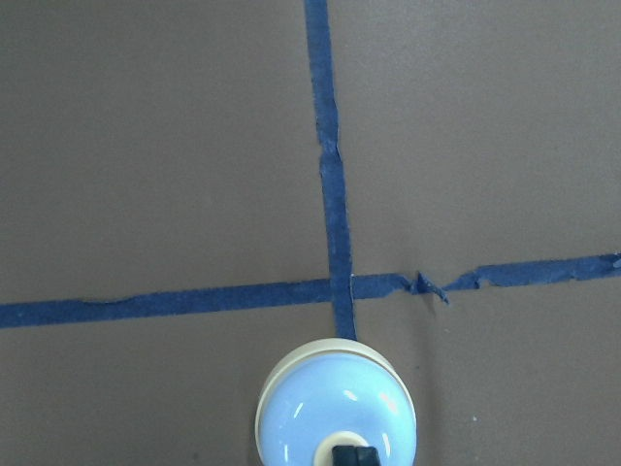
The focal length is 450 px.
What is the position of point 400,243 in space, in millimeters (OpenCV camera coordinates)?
(38, 5, 194)

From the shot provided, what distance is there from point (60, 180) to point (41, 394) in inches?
3.56

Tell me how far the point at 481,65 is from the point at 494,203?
6.1cm

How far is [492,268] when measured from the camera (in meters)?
0.20

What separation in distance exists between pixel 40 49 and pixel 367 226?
160 mm

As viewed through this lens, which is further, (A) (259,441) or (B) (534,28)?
(B) (534,28)

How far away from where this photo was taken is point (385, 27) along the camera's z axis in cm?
19.7

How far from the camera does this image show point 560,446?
0.20 metres

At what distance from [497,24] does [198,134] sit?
14.1 cm

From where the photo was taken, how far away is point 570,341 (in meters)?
0.20

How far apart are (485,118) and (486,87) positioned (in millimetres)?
14

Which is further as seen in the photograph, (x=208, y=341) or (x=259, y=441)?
(x=208, y=341)

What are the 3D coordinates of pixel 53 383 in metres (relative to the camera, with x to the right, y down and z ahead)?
(-0.108, 0.064, 0.188)

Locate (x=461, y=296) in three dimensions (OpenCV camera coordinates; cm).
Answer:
(6.5, 2.8, 19.5)

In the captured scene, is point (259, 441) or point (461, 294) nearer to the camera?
point (259, 441)

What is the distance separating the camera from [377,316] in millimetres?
193

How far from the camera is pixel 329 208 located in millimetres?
194

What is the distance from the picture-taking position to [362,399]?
0.513 ft

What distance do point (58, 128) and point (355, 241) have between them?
136 millimetres

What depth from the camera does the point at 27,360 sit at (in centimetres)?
18.8

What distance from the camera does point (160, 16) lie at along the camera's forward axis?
0.19 metres
